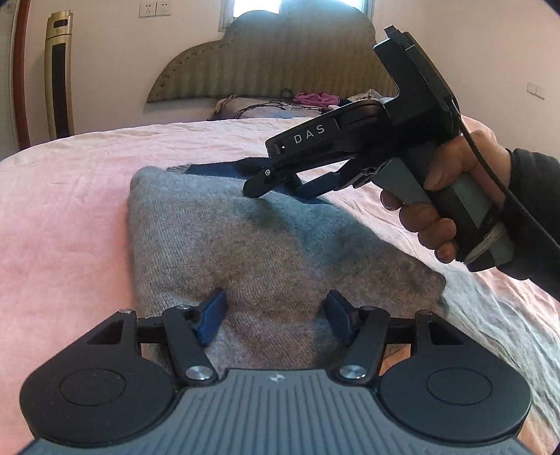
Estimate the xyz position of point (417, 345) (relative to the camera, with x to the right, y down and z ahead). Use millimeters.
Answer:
(44, 35, 67)

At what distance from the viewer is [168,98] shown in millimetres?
1148

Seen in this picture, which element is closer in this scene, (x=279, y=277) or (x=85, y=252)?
(x=279, y=277)

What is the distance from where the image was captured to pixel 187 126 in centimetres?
56.6

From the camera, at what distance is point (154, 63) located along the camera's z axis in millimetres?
1020

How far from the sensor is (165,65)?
1.05m

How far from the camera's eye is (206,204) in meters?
0.19

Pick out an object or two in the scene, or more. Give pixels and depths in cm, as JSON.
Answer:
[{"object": "grey sweater", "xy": [266, 252], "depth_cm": 16.2}]

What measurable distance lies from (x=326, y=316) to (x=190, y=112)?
142.1 centimetres

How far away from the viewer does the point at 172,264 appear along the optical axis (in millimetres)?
139

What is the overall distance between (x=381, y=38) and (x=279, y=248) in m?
2.17

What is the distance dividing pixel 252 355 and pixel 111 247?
0.542 ft

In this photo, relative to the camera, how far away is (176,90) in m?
1.14

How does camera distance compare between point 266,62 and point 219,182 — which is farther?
point 266,62

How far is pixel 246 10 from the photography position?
108.4 cm

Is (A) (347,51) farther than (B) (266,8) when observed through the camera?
Yes

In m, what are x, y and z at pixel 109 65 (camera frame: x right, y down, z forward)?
(-0.829, -0.831, 0.900)

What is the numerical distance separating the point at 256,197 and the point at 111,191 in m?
0.20
